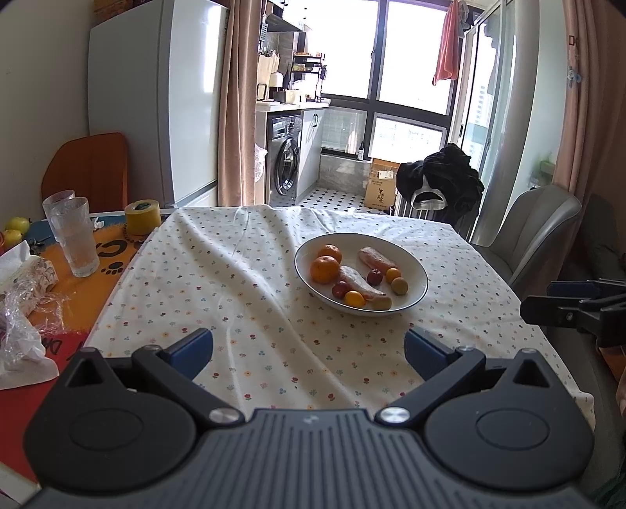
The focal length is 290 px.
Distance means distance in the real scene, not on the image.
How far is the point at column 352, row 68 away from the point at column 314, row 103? 696 millimeters
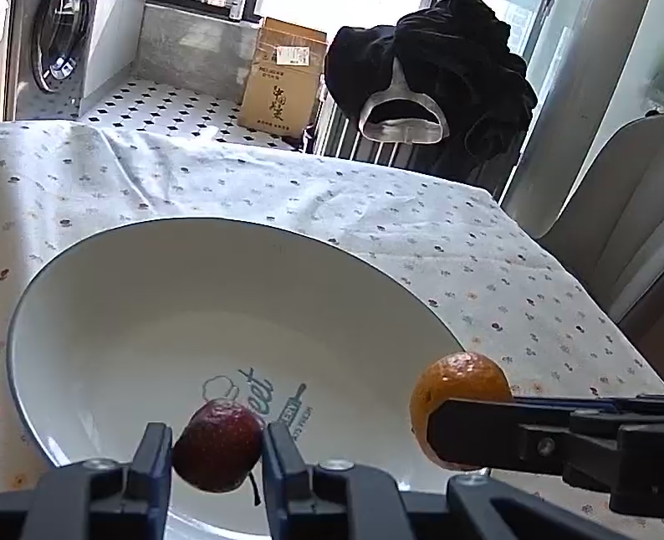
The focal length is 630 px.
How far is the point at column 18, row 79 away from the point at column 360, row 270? 1555 millimeters
